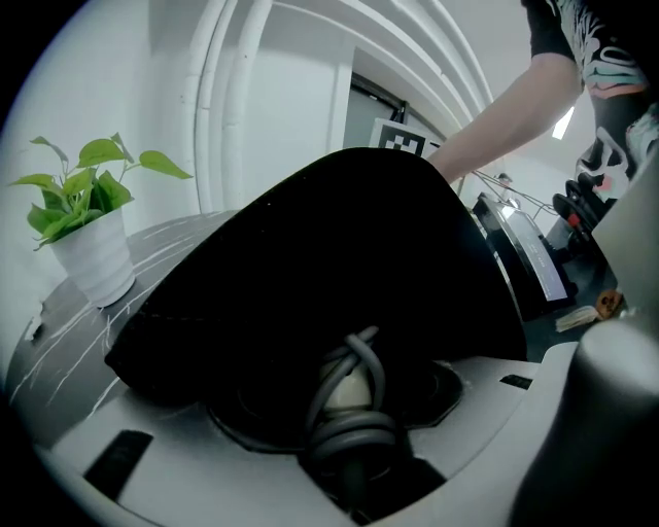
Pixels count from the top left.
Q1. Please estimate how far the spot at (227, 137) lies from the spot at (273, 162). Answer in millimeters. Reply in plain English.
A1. distance from the spot at (227, 137) to the spot at (273, 162) is roughly 307 millimeters

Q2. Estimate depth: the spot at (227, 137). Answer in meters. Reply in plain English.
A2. The spot at (227, 137) appears at a camera distance of 0.42 meters.

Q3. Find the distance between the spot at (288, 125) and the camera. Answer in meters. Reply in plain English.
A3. The camera sees the spot at (288, 125) at a depth of 0.65 meters.

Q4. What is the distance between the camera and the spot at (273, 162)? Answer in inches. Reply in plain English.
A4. The camera sees the spot at (273, 162) at a depth of 28 inches.

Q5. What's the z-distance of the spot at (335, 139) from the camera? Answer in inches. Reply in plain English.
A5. The camera sees the spot at (335, 139) at a depth of 32 inches.

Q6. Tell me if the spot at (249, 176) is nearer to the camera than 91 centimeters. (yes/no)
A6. yes

